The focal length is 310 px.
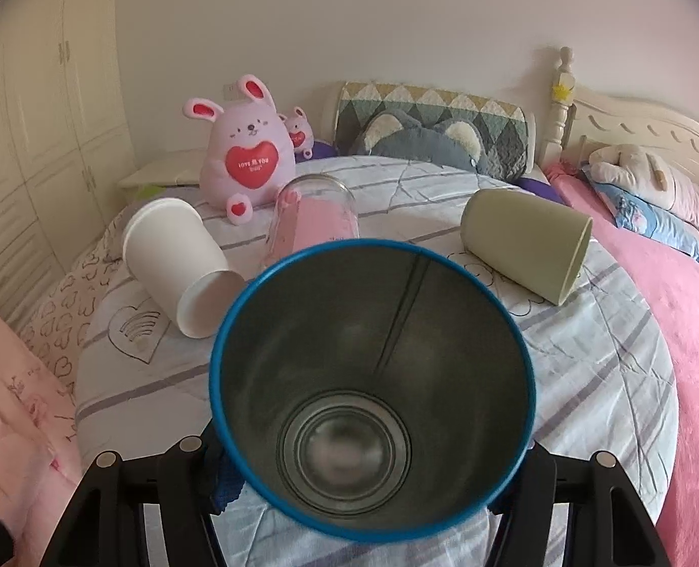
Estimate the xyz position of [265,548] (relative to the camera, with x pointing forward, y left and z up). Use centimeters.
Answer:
(9.9, 3.9, -11.8)

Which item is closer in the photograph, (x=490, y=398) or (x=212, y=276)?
(x=490, y=398)

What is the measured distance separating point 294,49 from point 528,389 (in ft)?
4.74

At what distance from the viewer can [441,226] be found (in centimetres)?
30.4

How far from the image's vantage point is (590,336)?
0.622ft

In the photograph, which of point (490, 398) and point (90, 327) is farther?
point (90, 327)

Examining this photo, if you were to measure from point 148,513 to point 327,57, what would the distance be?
1412 millimetres

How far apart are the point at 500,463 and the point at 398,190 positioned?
0.35 meters

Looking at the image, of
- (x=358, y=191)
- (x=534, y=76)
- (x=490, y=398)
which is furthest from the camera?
(x=534, y=76)

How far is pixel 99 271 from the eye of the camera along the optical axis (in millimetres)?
965

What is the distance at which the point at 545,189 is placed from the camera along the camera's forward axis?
796mm

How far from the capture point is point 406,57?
0.96 m

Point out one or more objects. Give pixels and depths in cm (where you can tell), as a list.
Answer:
- blue cup (372, 402): 11.8 cm
- striped quilt (587, 371): 16.4 cm
- green cup (527, 242): 20.5 cm
- white paper cup (178, 265): 17.1 cm
- pink glass jar (312, 220)

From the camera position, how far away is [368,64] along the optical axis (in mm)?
1021

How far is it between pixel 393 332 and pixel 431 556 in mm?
106

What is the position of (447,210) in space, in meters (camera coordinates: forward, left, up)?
(0.332, -0.109, 0.083)

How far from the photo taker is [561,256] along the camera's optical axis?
0.18m

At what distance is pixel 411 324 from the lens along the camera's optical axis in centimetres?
9.5
